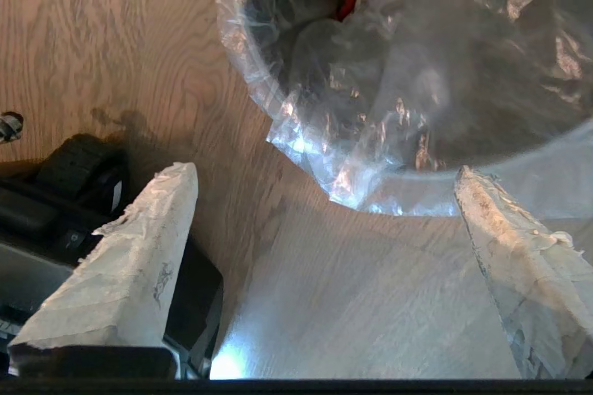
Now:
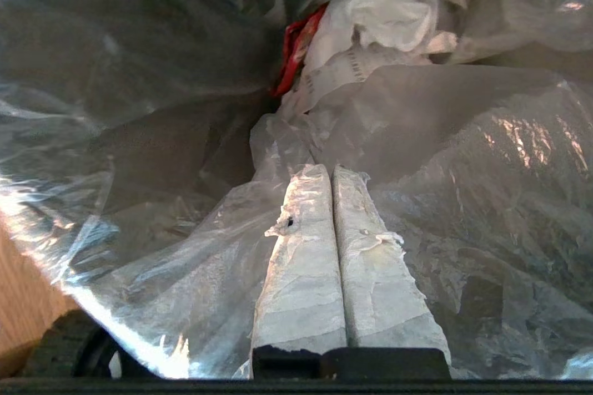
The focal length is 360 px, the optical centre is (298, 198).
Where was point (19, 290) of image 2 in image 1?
[37, 106]
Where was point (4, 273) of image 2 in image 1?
[27, 84]
